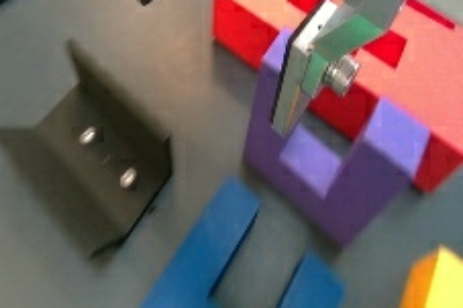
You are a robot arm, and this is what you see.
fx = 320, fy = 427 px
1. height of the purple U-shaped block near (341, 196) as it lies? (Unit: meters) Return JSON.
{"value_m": 0.100}
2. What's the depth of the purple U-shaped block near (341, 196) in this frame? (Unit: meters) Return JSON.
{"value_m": 0.221}
